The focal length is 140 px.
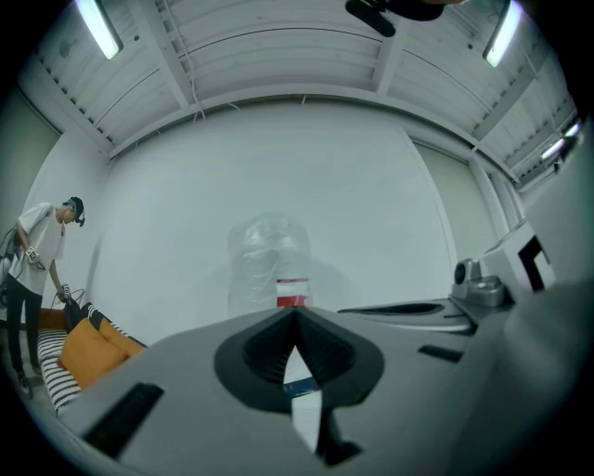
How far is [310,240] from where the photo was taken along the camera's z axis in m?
0.656

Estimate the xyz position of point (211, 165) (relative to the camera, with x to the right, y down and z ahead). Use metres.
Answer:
(-0.595, -0.521, 0.825)

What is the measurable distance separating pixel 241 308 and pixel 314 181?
27.80 inches

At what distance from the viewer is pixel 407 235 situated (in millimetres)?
654

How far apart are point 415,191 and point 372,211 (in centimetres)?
42.5

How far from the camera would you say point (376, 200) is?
719 mm

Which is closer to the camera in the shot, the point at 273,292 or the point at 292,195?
the point at 273,292

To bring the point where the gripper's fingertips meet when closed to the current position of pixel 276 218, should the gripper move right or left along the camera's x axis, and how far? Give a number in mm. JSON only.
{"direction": "left", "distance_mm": 64}

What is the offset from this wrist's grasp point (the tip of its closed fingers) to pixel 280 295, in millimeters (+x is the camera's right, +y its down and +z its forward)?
(-45, 79, 209)

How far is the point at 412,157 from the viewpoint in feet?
2.791

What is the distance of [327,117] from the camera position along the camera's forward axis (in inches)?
38.31

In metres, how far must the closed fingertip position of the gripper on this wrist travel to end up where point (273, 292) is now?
0.229

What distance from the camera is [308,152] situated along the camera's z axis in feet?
2.730

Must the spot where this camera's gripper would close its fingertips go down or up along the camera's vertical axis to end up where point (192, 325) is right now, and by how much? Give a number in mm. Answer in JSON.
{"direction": "down", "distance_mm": 371}

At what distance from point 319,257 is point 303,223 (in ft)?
0.608

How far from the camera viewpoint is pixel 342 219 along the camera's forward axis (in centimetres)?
68.4

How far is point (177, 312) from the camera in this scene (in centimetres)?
54.7

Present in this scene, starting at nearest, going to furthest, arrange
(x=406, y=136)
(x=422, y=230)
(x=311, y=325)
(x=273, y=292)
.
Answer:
(x=311, y=325) < (x=273, y=292) < (x=422, y=230) < (x=406, y=136)

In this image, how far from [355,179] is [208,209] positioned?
34.55 inches

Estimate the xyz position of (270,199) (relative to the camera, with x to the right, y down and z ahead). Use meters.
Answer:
(-0.137, -0.214, 0.725)

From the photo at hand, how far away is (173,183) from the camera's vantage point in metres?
0.794

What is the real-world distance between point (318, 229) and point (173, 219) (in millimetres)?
880

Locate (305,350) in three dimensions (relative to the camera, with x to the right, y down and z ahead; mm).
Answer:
(7, 78, 83)

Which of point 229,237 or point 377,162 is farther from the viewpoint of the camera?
point 377,162

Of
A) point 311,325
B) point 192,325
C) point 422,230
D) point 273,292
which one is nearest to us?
point 311,325

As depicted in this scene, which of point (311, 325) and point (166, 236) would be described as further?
point (166, 236)

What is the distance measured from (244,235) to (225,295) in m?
0.388
